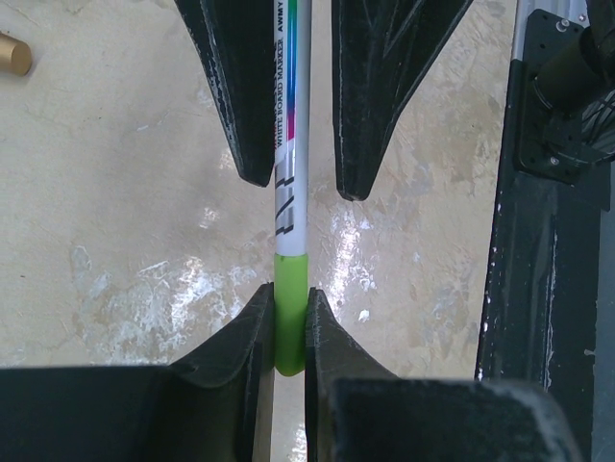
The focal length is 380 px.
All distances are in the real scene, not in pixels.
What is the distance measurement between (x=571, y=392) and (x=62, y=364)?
41.1 centimetres

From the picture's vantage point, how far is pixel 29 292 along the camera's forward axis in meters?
0.262

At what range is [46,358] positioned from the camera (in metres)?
0.255

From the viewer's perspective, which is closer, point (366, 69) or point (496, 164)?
point (366, 69)

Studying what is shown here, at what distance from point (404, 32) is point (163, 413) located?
0.099 meters

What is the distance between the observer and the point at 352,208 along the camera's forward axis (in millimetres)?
329

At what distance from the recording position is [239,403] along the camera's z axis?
66 millimetres

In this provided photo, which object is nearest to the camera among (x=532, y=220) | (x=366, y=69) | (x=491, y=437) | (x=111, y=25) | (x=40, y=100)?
(x=491, y=437)

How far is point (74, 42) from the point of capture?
308 millimetres

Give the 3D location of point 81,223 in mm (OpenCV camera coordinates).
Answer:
(-174, -8, 279)

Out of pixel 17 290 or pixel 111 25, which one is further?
pixel 111 25

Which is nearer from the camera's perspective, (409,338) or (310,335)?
(310,335)

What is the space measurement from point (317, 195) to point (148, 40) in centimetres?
19.9

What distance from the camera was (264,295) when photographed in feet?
0.414

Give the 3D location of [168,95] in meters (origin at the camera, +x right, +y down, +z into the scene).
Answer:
(-0.123, -0.117, 0.315)

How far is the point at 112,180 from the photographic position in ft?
0.953

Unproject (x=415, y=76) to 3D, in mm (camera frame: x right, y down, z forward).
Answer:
(30, -46, 108)

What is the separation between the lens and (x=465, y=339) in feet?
1.068

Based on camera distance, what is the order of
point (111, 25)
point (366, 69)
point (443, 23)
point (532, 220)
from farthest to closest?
point (532, 220) → point (111, 25) → point (443, 23) → point (366, 69)

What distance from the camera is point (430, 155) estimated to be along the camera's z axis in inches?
14.15

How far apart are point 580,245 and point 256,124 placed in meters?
0.381

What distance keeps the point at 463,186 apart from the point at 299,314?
0.950 feet

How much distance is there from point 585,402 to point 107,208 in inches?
17.17
